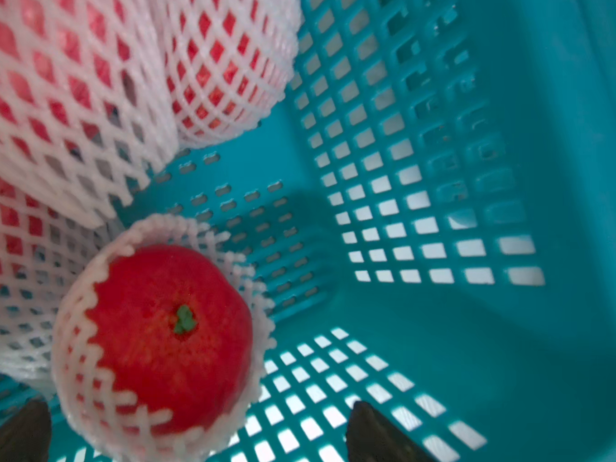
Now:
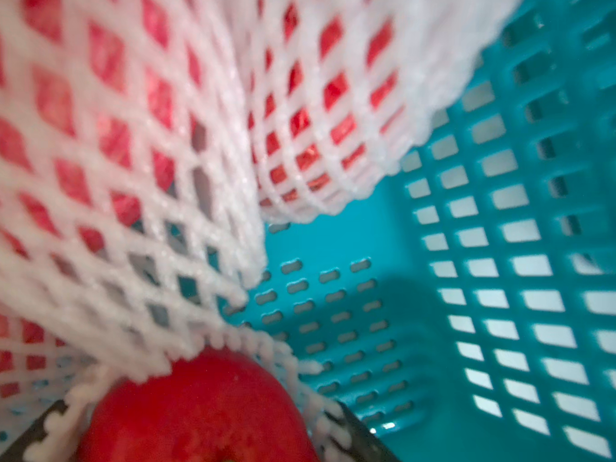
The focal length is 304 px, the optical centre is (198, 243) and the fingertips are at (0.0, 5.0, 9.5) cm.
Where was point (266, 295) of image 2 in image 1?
[205, 214]
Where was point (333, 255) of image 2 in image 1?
[253, 179]
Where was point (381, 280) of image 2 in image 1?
[291, 196]
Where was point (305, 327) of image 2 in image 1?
[237, 237]
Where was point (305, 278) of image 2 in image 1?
[234, 199]
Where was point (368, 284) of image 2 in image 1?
[281, 200]
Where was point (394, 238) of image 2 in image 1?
[297, 163]
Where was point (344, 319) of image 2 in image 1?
[265, 228]
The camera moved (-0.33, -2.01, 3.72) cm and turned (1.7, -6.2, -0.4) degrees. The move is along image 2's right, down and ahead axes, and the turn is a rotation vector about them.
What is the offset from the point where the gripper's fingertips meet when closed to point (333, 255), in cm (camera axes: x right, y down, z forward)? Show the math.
Same point in image 1: (253, 179)
Lens distortion: small, but non-square pixels can throw off triangulation
Depth ≈ 13.9 cm
Right of the camera = (x − centre x) × depth / focal length = (333 − 198) × 13.9 / 304 = 6.2 cm
Down from the camera = (y − centre y) × depth / focal length = (255 − 243) × 13.9 / 304 = 0.5 cm
Offset = (right, down, depth) − fingertips = (6.2, 0.5, 13.9) − (0.0, 5.0, 9.5) = (6.2, -4.5, 4.4) cm
Would closing now pinch that exact spot? no
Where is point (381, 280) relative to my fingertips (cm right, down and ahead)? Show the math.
Same point in image 1: (291, 196)
Lens distortion: small, but non-square pixels can throw off triangulation
Depth ≈ 13.8 cm
Right of the camera ≈ 8.3 cm
Down from the camera ≈ 1.5 cm
Offset = (right, down, depth) − fingertips = (8.3, 1.5, 13.8) − (0.0, 5.0, 9.5) = (8.3, -3.5, 4.3) cm
Would closing now pinch that exact spot? no
